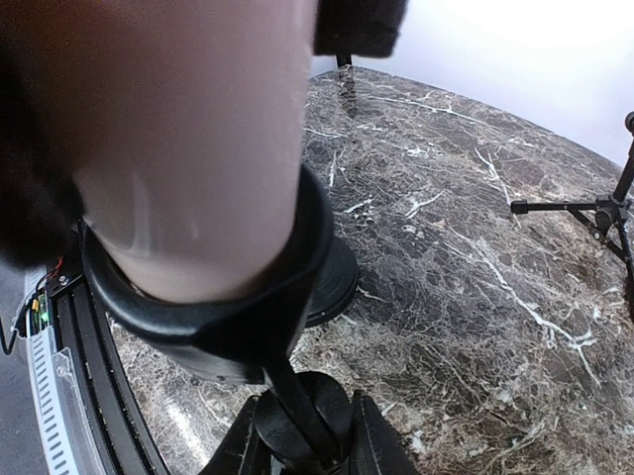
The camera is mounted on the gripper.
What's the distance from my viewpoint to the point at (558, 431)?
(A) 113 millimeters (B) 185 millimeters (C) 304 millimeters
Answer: B
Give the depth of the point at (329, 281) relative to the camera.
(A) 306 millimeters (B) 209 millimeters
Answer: A
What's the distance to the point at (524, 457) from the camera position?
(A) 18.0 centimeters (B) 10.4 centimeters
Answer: A
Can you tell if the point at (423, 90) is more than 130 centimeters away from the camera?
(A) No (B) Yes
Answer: A
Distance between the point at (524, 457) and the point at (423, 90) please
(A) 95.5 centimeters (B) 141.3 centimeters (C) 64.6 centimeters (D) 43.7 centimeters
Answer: C
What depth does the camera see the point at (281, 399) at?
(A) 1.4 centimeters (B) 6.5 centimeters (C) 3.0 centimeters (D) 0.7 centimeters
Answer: B
